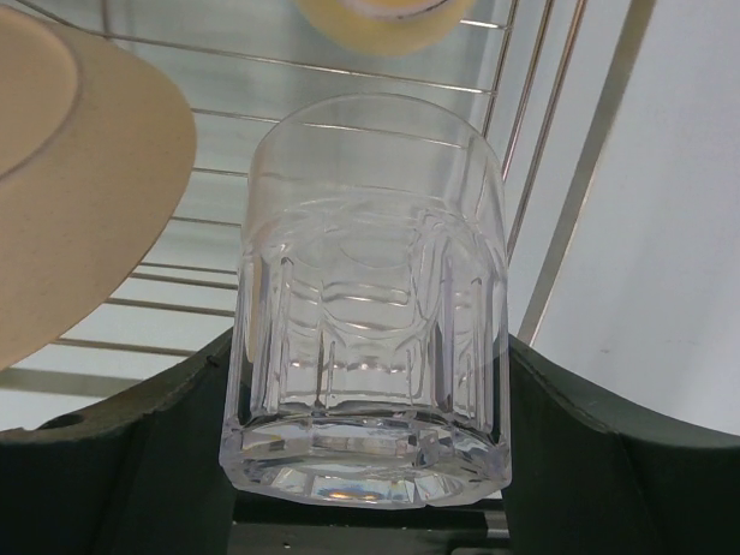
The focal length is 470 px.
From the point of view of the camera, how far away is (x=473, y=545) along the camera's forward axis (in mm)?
438

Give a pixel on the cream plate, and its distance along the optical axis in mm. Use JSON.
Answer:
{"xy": [67, 168], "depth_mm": 143}

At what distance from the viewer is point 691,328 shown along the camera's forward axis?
1.108 feet

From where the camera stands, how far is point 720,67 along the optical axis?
0.844 feet

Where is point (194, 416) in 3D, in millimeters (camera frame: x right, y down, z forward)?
(-36, 28, 95)

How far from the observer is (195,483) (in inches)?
3.76

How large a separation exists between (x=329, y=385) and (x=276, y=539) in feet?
1.372

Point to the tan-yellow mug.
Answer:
(380, 6)

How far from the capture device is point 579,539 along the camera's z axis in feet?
0.260

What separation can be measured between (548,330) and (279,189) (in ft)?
0.908

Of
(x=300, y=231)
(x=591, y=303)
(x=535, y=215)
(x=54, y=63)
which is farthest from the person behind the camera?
(x=591, y=303)

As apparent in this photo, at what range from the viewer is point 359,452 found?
3.17 inches

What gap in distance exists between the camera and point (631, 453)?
6.2 centimetres

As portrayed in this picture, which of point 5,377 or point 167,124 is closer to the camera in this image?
point 167,124

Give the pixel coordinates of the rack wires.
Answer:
[539, 160]

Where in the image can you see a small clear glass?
[374,300]

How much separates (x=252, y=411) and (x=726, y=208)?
333 millimetres

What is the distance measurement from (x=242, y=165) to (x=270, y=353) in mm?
208

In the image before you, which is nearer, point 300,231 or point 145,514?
point 145,514

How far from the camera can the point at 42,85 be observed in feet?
0.504

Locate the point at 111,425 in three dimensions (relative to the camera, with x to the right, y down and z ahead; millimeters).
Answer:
(-40, 23, 71)
